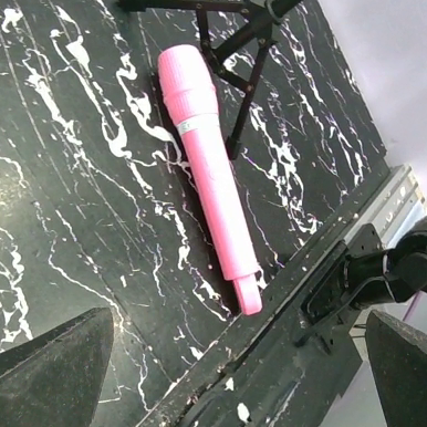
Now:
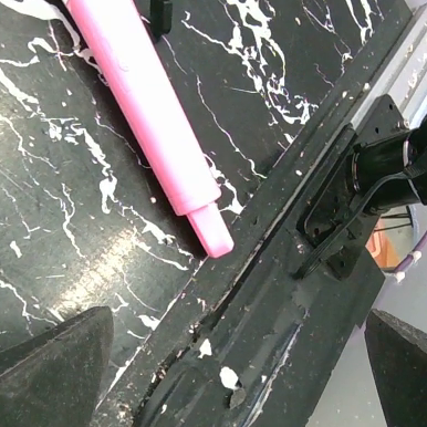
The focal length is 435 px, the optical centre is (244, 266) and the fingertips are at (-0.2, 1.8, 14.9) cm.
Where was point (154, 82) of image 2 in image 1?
[228, 188]
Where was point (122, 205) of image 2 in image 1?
[190, 266]
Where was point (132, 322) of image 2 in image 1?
[185, 350]
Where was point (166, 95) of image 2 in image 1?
[234, 198]
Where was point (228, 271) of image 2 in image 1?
[248, 331]
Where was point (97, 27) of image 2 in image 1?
[201, 149]
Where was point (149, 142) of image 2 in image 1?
[218, 226]
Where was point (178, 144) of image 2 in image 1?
[237, 230]
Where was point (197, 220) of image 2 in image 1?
[240, 284]
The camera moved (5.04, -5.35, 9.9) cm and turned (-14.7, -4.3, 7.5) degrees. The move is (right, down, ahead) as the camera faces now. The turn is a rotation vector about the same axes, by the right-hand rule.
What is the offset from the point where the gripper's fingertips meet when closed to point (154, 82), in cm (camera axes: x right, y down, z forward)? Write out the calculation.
Match in image 1: (228, 188)
Lens distortion: small
Corrected for the turn = (228, 188) rotated by (14.7, 4.3, -7.5) degrees = (242, 66)
Shift in x = 242 - 154 = 88 px
Pixels from centre = 242 - 244 = -2 px
Depth = (focal length * move right - pixels from centre * move ahead) / shift = (435 * 5.04 - (-2) * 9.9) / 88 = (2192.4 - (-19.8)) / 88 = 2212.2 / 88 = 25.1 cm
Right of the camera = (x - centre x) * depth / focal length = (154 - 244) * 25.1 / 435 = -5.2 cm
Down from the camera = (y - centre y) * depth / focal length = (82 - 266) * 25.1 / 435 = -10.6 cm
Offset = (right, down, depth) - fingertips = (-5.2, -10.6, 25.1) - (-0.2, 1.8, 14.9) = (-5.0, -12.4, 10.2) cm
Between the fingers? no
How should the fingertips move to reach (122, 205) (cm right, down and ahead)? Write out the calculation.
Match in image 1: (190, 266)
Lens distortion: small
Corrected for the turn = (190, 266) rotated by (14.7, 4.3, -7.5) degrees = (215, 158)
Shift in x = 215 - 122 = 93 px
Pixels from centre = 215 - 244 = -29 px
Depth = (focal length * move right - pixels from centre * move ahead) / shift = (435 * 5.04 - (-29) * 9.9) / 93 = (2192.4 - (-287.1)) / 93 = 2479.5 / 93 = 26.7 cm
Right of the camera = (x - centre x) * depth / focal length = (122 - 244) * 26.7 / 435 = -7.5 cm
Down from the camera = (y - centre y) * depth / focal length = (205 - 266) * 26.7 / 435 = -3.7 cm
Offset = (right, down, depth) - fingertips = (-7.5, -3.7, 26.7) - (-0.2, 1.8, 14.9) = (-7.3, -5.5, 11.8) cm
Between the fingers? no
